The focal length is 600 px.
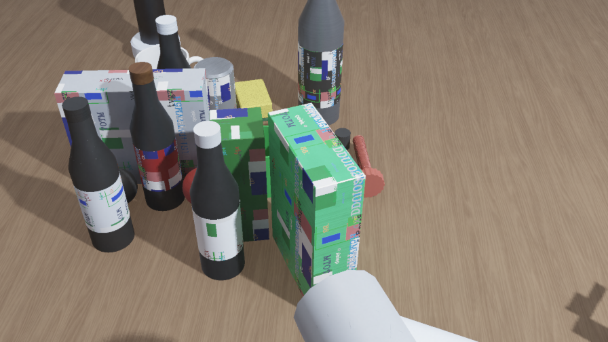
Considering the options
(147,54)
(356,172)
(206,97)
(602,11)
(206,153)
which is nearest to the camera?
(356,172)

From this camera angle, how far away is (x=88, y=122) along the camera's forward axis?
728 mm

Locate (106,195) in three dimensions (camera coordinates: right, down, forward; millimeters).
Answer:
(-257, 31, 781)

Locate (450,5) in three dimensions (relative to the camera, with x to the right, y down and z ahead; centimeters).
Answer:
(35.5, -40.3, 146.1)

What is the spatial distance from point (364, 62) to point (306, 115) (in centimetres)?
56.2

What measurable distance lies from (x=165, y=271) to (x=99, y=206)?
0.406 feet

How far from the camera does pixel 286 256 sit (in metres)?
0.82

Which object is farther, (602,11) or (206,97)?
(602,11)

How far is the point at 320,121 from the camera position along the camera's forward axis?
0.71 metres

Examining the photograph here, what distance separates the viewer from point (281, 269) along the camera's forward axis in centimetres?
82.4

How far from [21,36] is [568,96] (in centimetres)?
115.6

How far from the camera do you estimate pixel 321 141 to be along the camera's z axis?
2.248 feet

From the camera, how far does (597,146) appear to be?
40.89 inches

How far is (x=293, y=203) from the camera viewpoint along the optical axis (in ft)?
2.36

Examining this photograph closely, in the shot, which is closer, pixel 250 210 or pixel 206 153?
pixel 206 153

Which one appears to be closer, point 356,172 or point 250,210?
point 356,172

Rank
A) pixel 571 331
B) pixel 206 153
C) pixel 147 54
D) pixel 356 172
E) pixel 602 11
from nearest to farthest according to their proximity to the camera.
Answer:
pixel 356 172 → pixel 206 153 → pixel 571 331 → pixel 147 54 → pixel 602 11

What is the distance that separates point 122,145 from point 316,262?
1.251 feet

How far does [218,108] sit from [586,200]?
0.61m

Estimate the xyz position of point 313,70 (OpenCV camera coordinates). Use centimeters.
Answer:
(1.6, -16.7, 100.4)

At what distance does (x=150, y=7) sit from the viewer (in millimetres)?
1178

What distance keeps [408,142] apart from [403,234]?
0.22m

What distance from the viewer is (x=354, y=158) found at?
1.01 metres
